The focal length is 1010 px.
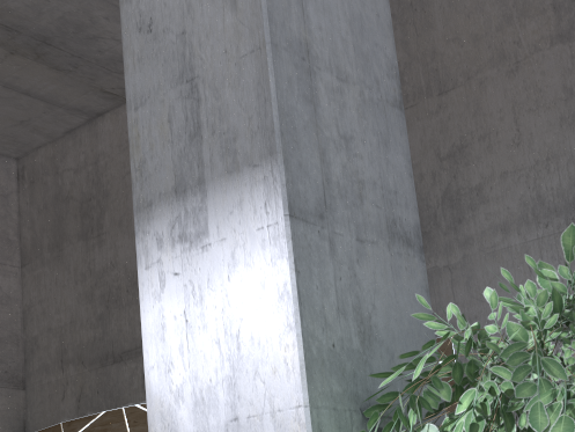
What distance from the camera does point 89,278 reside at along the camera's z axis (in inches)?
293

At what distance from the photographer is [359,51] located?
7.52ft

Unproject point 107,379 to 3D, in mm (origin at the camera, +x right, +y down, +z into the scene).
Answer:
(-1282, 1157, 7102)

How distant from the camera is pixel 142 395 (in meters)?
6.85

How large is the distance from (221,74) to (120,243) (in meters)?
5.35

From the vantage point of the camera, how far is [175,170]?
2102mm

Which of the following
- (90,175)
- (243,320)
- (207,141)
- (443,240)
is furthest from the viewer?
(90,175)

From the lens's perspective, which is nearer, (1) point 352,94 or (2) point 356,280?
(2) point 356,280

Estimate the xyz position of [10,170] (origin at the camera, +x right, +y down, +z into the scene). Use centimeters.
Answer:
(-223, -36, 820)

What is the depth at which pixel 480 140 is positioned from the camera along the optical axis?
563cm

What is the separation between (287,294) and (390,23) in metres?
0.88

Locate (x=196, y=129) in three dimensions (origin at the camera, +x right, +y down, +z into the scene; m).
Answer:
(-0.19, -0.17, 2.09)

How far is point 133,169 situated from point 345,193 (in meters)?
0.46

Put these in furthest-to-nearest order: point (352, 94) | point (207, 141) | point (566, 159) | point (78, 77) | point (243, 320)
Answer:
point (78, 77)
point (566, 159)
point (352, 94)
point (207, 141)
point (243, 320)

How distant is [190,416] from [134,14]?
909mm

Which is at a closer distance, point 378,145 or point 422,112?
point 378,145

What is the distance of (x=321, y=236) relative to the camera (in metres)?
1.96

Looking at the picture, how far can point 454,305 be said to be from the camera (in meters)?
1.74

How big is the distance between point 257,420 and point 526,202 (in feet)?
12.5

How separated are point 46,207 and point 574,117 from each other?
4.26 m

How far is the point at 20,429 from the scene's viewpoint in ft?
24.6

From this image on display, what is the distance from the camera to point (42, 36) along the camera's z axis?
259 inches

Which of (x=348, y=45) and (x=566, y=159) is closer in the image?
(x=348, y=45)
